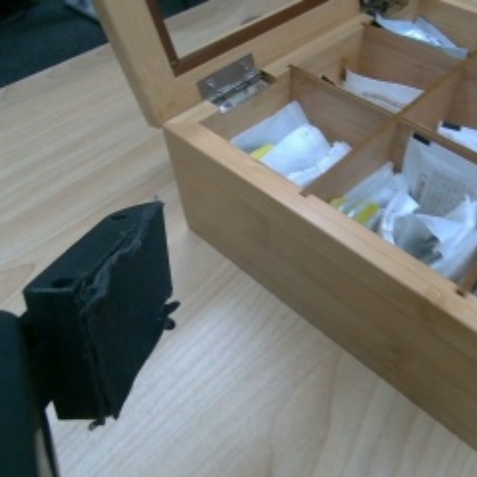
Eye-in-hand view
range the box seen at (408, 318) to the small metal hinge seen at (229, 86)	0.147 m
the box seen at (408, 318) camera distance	0.160 m
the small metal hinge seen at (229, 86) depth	0.223 m
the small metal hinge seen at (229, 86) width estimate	0.018 m
